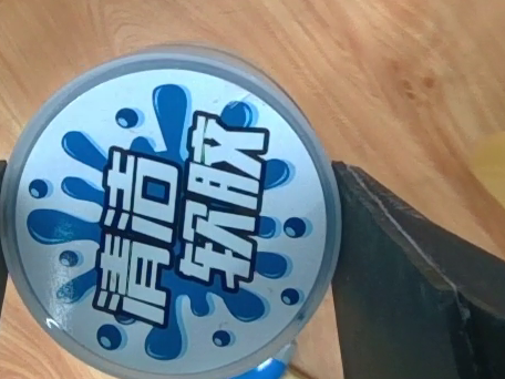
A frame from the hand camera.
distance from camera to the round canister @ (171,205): 13.1cm
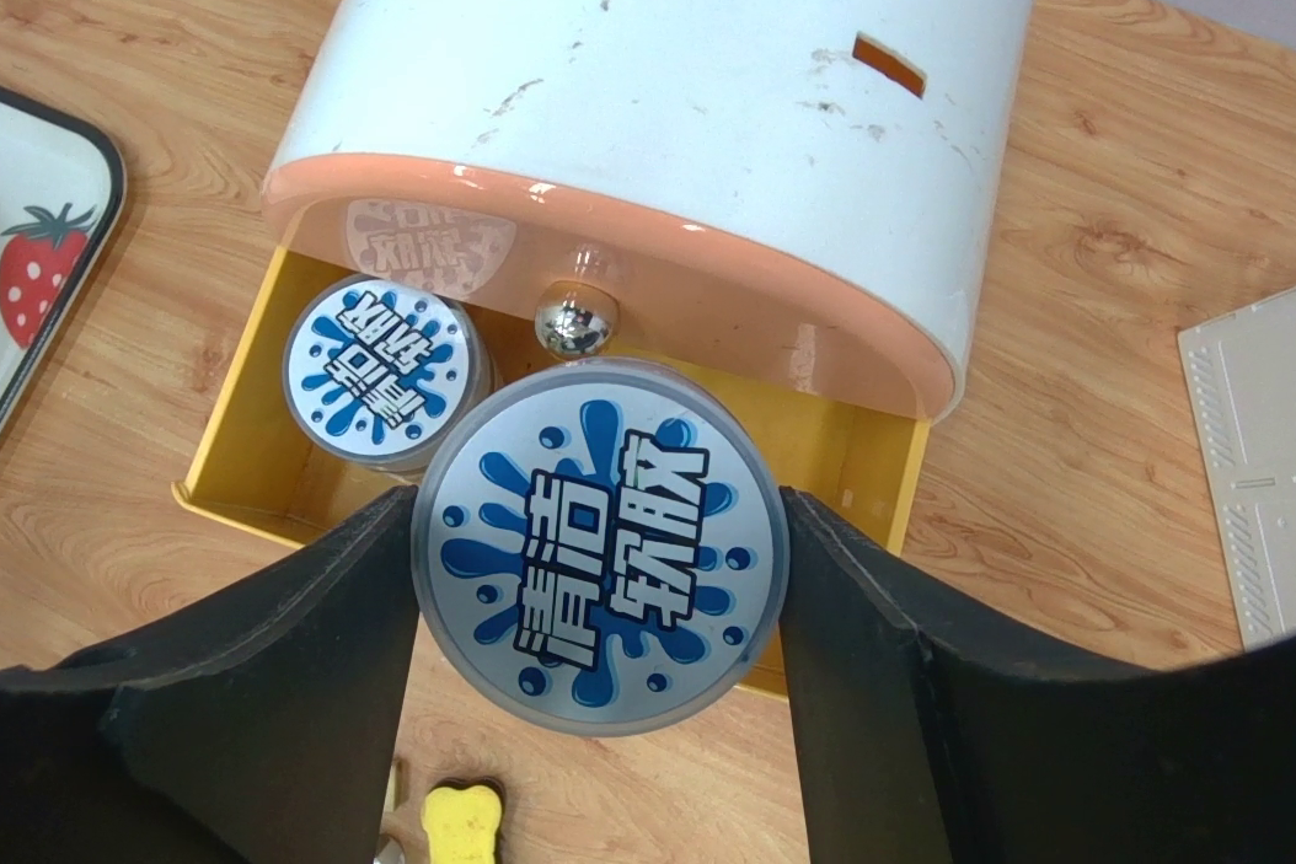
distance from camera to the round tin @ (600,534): 13.2cm
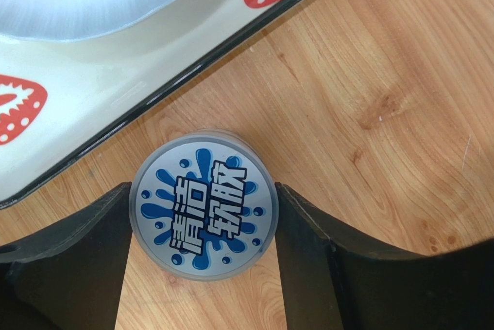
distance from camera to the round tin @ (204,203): 13.2cm
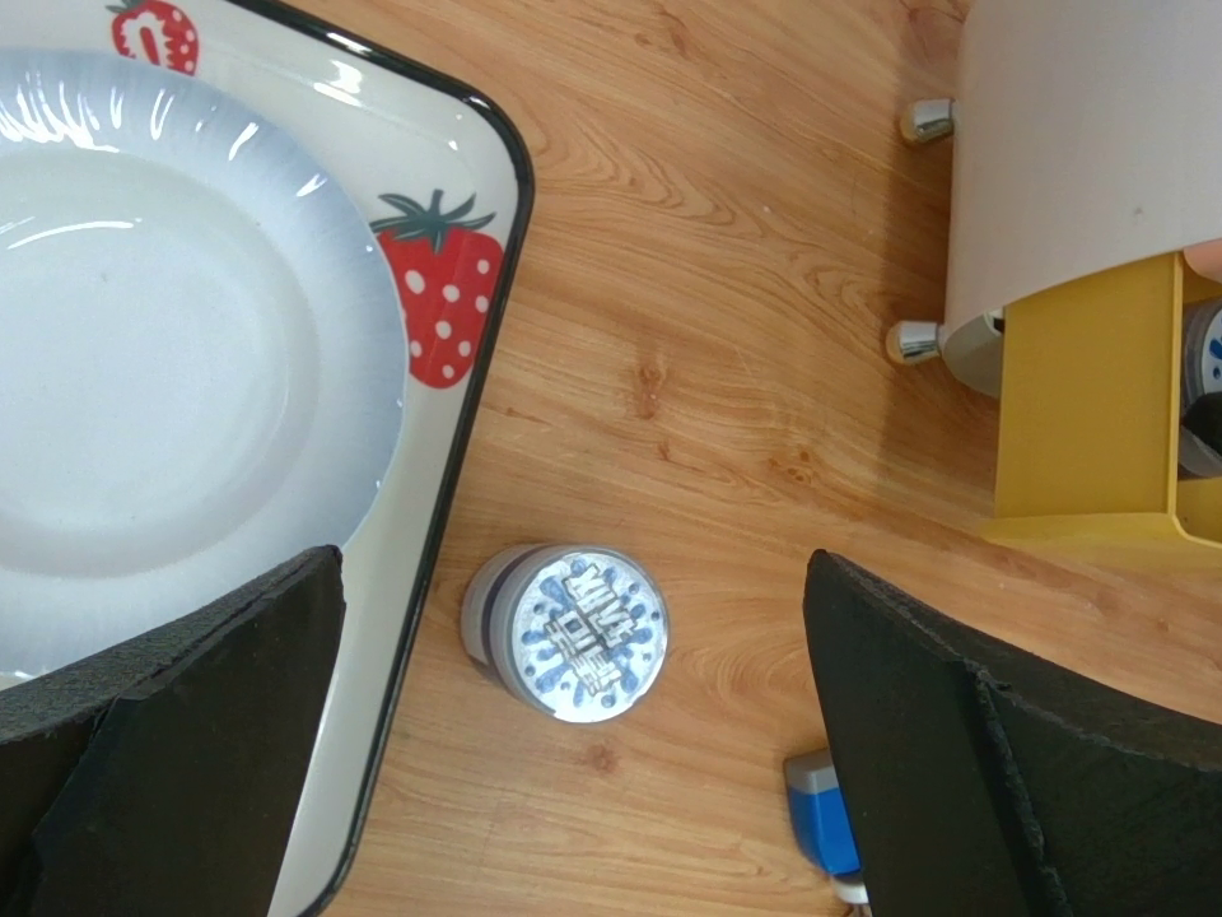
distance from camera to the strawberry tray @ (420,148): 35.6cm
